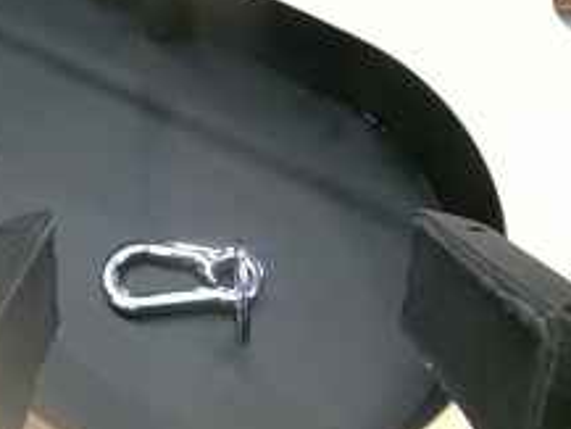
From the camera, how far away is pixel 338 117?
22.0 centimetres

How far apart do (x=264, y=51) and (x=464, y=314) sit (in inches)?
6.29

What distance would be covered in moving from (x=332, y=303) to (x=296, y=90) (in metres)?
0.087

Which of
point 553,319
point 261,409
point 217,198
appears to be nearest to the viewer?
point 553,319

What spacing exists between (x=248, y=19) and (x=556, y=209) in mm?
128

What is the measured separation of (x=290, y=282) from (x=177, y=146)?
0.065 metres

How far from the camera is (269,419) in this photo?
6.30 inches

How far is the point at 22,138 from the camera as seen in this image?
0.195m

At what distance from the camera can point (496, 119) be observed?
237 mm

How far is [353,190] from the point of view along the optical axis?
20.4 centimetres

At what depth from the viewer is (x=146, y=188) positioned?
0.192 meters

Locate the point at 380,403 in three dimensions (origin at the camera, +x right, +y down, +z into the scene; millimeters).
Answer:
(26, 53, 168)

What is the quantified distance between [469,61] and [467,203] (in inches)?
3.49

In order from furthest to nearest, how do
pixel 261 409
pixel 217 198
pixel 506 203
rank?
1. pixel 506 203
2. pixel 217 198
3. pixel 261 409

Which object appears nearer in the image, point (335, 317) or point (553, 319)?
point (553, 319)

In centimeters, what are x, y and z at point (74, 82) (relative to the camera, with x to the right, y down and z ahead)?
(-8.1, -5.1, 21.2)

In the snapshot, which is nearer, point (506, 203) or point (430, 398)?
point (430, 398)

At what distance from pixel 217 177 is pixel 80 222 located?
49mm

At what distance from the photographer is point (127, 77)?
0.711 feet

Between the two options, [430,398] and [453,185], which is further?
[453,185]

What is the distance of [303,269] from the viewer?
185 mm

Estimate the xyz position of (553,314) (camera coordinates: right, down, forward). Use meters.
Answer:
(0.031, 0.012, 0.074)

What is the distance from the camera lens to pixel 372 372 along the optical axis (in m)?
0.172
